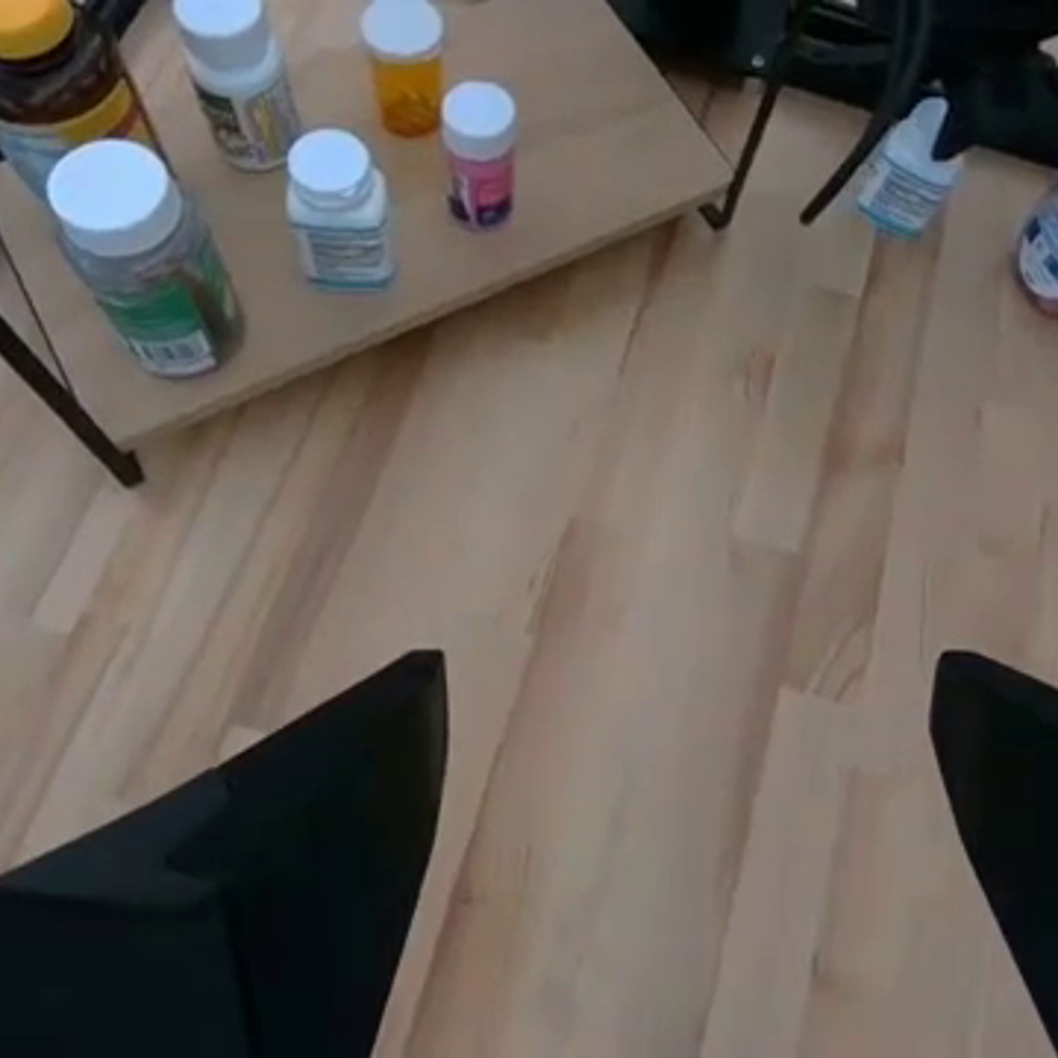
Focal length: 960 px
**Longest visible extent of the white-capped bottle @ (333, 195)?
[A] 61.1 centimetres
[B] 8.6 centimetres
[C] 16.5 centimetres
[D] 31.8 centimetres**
[B]

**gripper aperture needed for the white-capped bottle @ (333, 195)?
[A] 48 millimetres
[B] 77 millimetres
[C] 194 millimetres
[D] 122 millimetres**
[A]

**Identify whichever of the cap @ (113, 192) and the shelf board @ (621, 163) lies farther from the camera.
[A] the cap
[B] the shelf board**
[B]

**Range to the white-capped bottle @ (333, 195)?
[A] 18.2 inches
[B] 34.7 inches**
[A]

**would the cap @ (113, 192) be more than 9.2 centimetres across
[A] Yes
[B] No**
[B]

